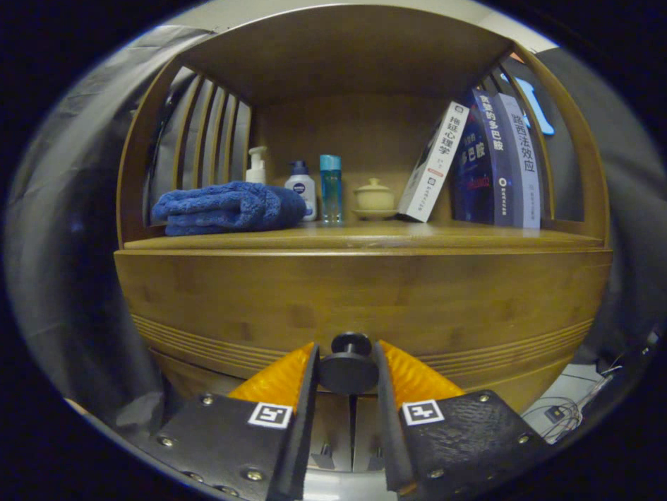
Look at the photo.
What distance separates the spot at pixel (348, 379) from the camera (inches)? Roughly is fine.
4 inches.
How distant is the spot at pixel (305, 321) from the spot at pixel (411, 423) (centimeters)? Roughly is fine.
10 centimeters.
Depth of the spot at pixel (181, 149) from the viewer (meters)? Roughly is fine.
0.27 meters.
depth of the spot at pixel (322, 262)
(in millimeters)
139 millimeters.
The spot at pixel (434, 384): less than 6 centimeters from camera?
No.
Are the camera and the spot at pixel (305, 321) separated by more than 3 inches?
Yes.
